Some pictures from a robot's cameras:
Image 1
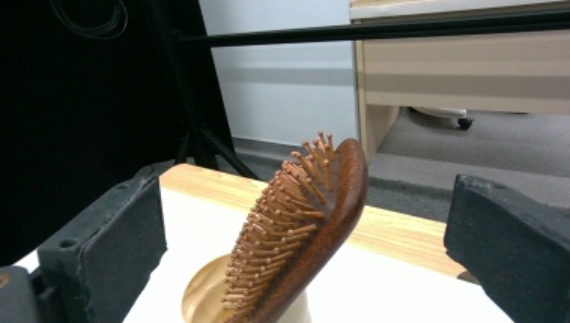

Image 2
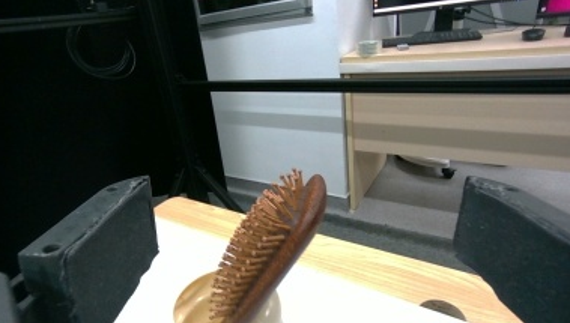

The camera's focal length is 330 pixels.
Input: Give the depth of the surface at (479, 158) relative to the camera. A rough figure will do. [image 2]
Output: 126 centimeters
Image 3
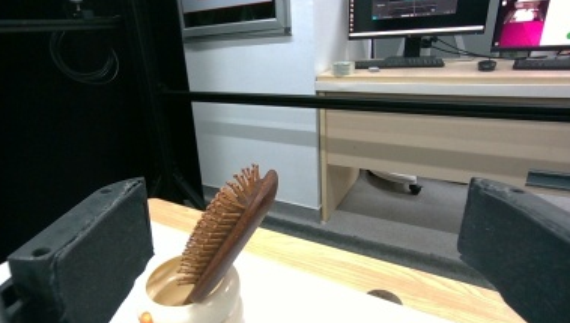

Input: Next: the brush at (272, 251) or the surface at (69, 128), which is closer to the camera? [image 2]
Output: the brush at (272, 251)
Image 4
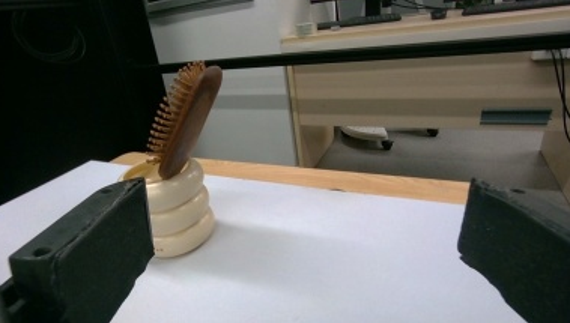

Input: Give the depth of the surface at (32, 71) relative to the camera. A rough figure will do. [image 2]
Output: 114 centimeters
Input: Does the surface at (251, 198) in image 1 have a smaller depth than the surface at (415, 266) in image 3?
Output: yes
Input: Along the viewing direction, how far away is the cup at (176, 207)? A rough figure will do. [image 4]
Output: 36 centimeters
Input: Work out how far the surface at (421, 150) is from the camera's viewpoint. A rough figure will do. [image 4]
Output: 191 centimeters
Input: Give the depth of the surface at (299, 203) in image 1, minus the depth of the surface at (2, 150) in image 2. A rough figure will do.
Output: -94 centimeters
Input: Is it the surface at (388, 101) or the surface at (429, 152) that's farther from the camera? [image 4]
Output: the surface at (429, 152)
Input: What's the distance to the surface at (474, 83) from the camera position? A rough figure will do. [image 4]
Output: 126 centimeters
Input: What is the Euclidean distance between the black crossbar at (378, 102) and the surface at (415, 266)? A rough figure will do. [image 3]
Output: 73 centimeters
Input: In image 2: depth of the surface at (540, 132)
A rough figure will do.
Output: 113 centimeters
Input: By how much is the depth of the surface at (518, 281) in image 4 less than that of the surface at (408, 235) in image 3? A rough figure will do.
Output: 145 centimeters
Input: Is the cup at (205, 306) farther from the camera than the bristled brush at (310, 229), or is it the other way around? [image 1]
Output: the cup
